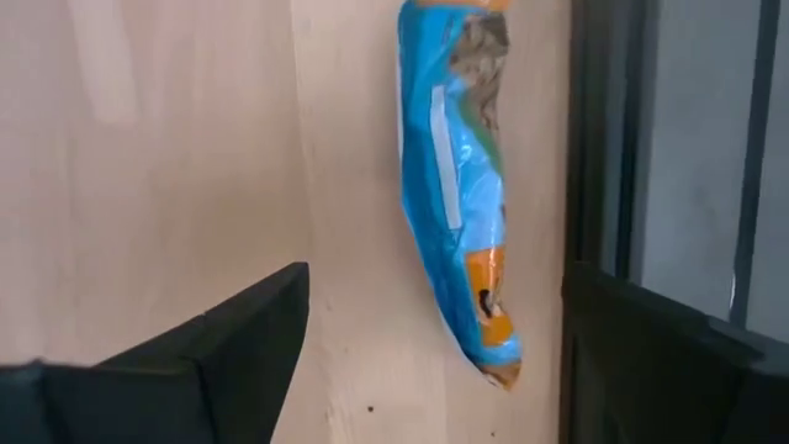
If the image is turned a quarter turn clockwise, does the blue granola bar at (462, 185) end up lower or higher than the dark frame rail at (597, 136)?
Higher.
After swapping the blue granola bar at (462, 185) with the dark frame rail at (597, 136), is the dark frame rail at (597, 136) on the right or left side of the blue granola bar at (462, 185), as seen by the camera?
Left.
